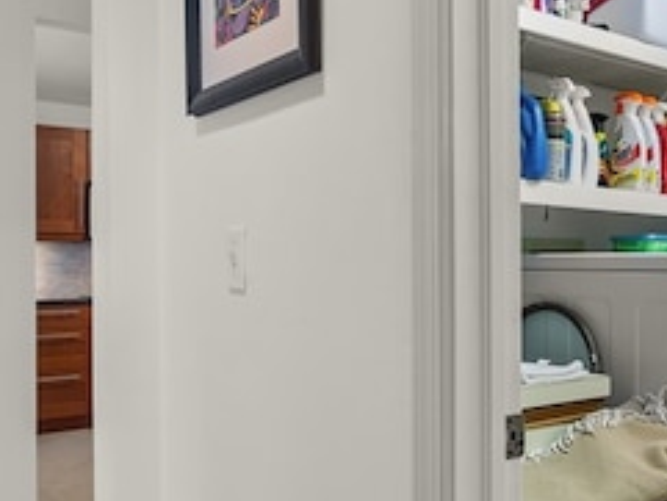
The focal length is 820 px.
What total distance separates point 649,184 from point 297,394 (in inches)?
50.8

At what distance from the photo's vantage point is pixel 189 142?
171cm

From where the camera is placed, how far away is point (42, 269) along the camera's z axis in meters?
6.04

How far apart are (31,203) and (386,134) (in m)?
2.20

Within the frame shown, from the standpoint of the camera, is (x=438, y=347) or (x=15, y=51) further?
(x=15, y=51)

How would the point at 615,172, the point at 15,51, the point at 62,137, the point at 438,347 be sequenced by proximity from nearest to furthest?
the point at 438,347, the point at 615,172, the point at 15,51, the point at 62,137

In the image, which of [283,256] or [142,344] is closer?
[283,256]

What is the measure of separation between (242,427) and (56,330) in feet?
14.3

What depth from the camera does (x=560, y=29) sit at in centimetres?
195

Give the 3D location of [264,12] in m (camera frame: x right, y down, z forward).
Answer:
(-0.11, -0.40, 1.40)

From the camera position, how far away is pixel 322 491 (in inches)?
49.5

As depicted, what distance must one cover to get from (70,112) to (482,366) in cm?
546

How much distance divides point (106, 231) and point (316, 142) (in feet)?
2.31

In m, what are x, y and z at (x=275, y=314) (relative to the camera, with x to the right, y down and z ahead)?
(-0.09, 0.11, 1.38)

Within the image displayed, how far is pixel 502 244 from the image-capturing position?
1050 mm

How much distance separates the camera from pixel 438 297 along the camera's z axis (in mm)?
1027

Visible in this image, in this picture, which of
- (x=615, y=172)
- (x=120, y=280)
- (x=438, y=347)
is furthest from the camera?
(x=615, y=172)

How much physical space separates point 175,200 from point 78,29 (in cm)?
155

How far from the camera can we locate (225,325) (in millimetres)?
1544

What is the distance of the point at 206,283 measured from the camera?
5.33ft

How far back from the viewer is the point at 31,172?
9.90 ft

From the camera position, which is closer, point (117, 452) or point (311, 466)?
point (311, 466)

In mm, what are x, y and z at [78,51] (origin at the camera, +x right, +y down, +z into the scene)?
(-1273, -1014, 4320)
